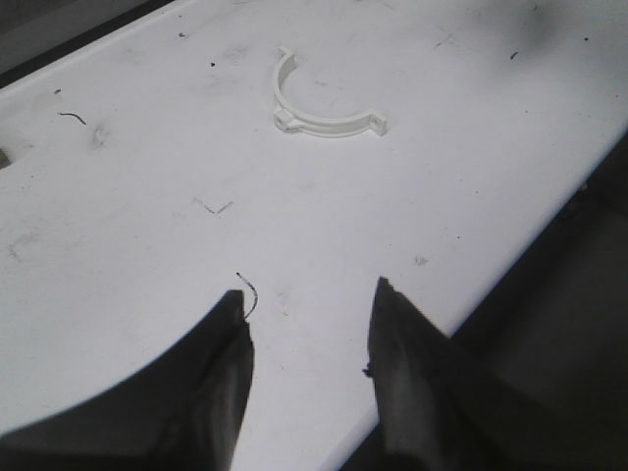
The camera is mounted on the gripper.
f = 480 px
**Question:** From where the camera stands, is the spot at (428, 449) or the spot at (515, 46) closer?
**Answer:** The spot at (428, 449).

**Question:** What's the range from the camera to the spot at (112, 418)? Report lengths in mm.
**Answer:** 66 mm.

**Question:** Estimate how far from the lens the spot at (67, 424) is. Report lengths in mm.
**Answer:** 64 mm.

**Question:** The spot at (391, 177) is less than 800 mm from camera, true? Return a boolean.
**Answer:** True

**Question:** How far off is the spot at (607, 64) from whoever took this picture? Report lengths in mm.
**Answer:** 529 mm.

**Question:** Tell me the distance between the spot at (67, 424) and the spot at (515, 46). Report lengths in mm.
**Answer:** 587 mm.

